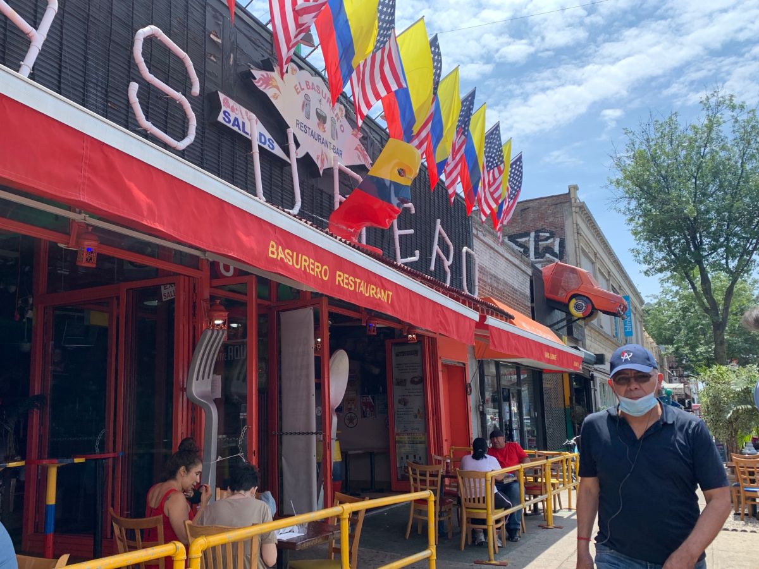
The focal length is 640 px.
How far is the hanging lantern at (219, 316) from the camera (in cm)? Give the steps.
Edge pixels: (218, 300), (218, 329)
Real size ≈ 27.8 cm
Apparent size = 329 - 300 = 29 px
Depth = focal length · real size / apparent size = 640 · 27.8 / 29 = 613.5 cm
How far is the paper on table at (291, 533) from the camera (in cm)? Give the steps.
Edge pixels: (276, 536), (306, 528)
Real size ≈ 23.7 cm
Apparent size = √((306 - 276)² + (536 - 528)²) = 31 px
Depth = focal length · real size / apparent size = 640 · 23.7 / 31 = 489.3 cm
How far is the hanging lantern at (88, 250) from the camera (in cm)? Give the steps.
Edge pixels: (89, 227), (86, 267)
Real size ≈ 32.0 cm
Apparent size = √((89 - 86)² + (267 - 227)²) = 40 px
Depth = focal length · real size / apparent size = 640 · 32.0 / 40 = 512.0 cm
